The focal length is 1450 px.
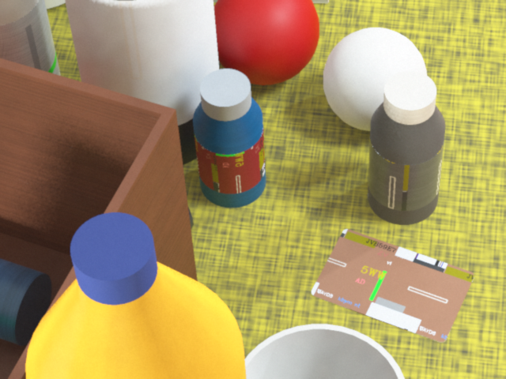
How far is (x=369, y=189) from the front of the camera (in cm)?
90.3

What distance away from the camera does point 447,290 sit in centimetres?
87.2

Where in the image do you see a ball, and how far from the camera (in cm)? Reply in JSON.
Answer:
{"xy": [366, 72], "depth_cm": 90.2}

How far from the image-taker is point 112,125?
30.27 inches

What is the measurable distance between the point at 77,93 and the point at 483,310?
0.280m

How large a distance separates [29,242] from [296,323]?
0.577 feet

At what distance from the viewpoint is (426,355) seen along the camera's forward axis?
847 millimetres

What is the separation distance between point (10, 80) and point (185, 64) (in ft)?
0.434

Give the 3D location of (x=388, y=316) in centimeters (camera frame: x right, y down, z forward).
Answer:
(8.1, 7.5, 86.3)

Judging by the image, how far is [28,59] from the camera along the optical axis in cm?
92.5

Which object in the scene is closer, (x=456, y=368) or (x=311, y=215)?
(x=456, y=368)

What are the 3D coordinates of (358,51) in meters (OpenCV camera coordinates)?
(0.066, -0.086, 0.907)

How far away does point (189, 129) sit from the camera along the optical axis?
91.7 centimetres

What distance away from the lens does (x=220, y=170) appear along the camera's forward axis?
88.8 cm

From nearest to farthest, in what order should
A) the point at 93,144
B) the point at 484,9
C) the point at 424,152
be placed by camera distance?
1. the point at 93,144
2. the point at 424,152
3. the point at 484,9

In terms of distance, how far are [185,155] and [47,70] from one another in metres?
0.107

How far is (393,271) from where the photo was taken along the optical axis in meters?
0.883

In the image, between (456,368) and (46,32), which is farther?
(46,32)
